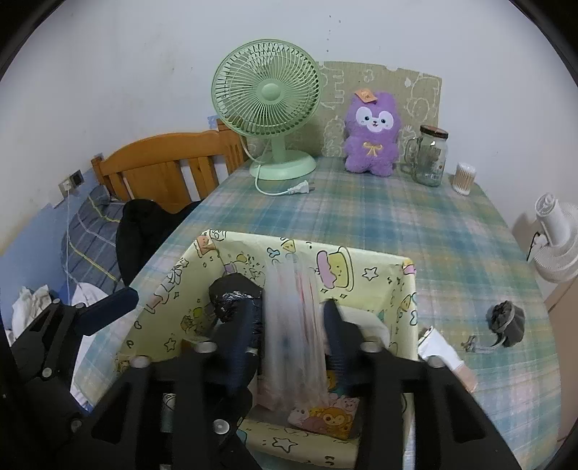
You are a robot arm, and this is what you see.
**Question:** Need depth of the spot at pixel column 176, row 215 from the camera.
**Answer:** About 0.84 m.

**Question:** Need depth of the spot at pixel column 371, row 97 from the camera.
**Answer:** About 0.42 m.

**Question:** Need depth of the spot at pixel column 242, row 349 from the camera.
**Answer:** About 0.09 m.

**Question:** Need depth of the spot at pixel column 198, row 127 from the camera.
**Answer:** About 0.61 m.

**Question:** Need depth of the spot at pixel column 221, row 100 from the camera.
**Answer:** About 0.34 m.

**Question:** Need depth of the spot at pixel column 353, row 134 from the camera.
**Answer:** About 0.46 m.

